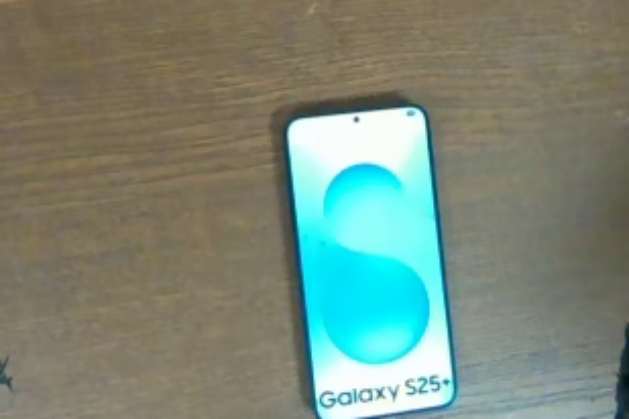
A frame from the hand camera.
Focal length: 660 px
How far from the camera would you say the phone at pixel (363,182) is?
33.9 cm

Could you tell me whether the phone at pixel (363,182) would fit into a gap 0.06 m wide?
no

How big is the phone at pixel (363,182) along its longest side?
15.7 cm

